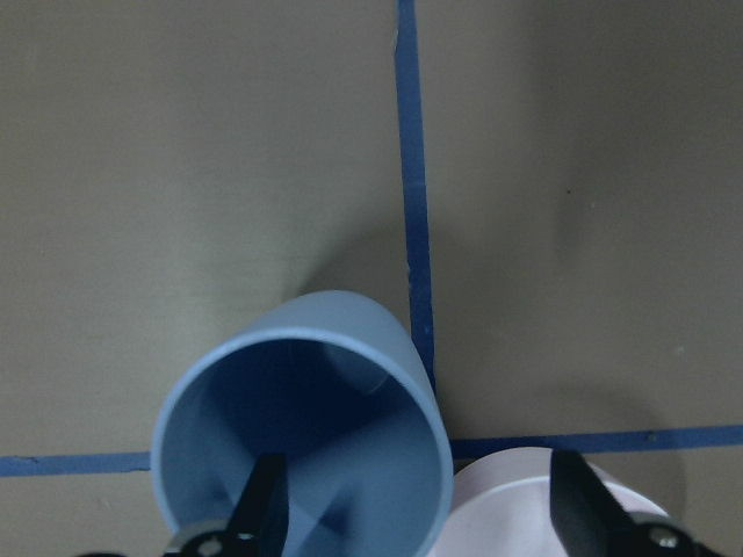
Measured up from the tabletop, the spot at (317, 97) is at 0.0 centimeters.
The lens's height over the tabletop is 24.9 centimeters.
